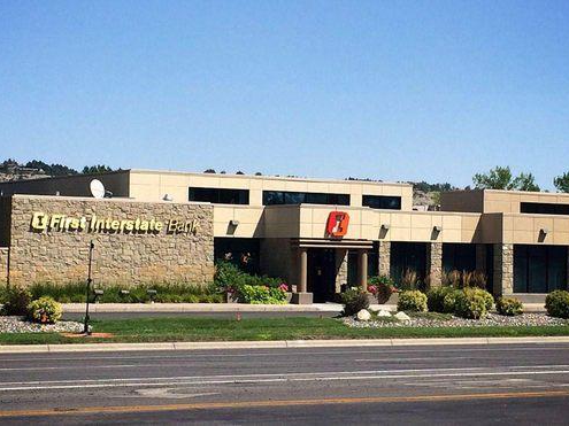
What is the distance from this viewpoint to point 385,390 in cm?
1966

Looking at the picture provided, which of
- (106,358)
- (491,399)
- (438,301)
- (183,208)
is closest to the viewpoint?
(491,399)

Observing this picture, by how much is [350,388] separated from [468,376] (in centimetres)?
402

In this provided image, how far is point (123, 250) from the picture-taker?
50.9 metres

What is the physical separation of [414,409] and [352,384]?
3684 millimetres

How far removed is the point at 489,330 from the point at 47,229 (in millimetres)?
22518

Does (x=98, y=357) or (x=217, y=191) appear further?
(x=217, y=191)

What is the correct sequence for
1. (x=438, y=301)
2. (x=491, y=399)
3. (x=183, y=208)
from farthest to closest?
(x=183, y=208), (x=438, y=301), (x=491, y=399)

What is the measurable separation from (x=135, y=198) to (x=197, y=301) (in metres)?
9.74

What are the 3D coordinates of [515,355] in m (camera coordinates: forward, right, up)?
(29.17, 6.53, -4.03)

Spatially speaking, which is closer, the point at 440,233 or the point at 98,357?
the point at 98,357

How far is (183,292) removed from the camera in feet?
168

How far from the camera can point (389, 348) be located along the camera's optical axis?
31.5 meters

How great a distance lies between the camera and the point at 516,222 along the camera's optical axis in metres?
59.7

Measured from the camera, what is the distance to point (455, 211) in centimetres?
6639

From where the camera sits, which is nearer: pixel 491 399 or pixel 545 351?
pixel 491 399

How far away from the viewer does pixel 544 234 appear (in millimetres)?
59932

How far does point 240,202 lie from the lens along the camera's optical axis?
60.1 meters

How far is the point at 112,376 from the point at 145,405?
486 cm

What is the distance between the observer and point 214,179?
2346 inches

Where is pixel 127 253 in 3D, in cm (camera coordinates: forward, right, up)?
(5102, -779, -199)

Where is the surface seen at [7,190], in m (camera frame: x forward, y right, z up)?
(71.22, -19.13, 1.59)

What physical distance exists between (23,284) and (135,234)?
242 inches
